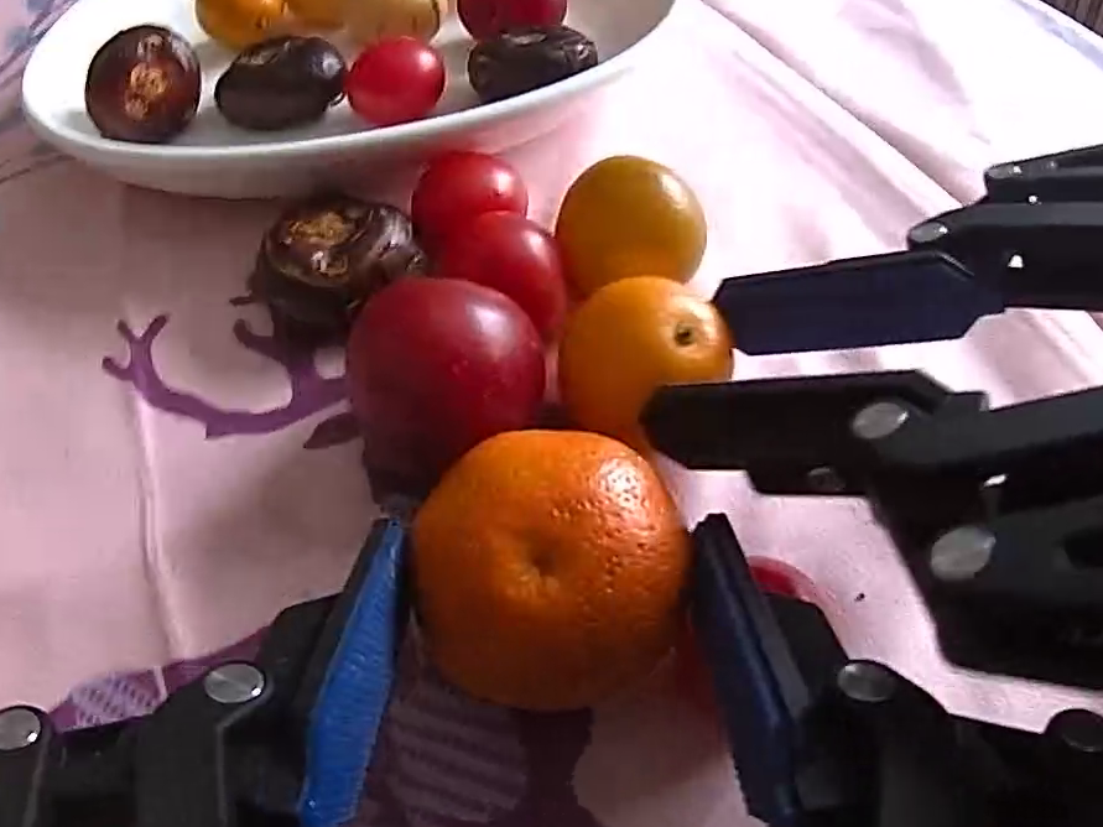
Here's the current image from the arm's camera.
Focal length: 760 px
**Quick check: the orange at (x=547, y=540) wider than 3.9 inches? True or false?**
false

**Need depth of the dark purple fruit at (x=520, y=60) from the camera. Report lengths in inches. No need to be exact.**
It's 9 inches away.

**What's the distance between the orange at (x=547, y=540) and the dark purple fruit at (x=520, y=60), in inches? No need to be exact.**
Close to 6 inches.

